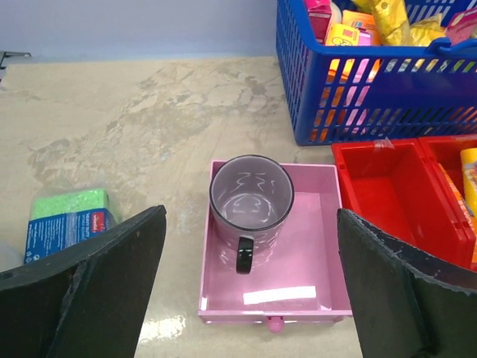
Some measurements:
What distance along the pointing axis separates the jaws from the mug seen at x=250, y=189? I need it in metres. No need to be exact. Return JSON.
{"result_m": 0.16}
